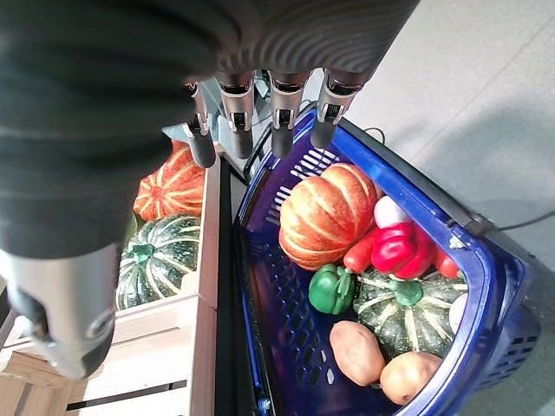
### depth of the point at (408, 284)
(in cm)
41.7 cm

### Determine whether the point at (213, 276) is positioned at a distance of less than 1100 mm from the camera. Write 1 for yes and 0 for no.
1

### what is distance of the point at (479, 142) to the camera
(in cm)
56.8 cm

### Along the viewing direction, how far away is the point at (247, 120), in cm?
15.3 cm

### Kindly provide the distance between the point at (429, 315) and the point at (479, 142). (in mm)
404 mm

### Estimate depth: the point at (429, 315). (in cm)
39.1 cm

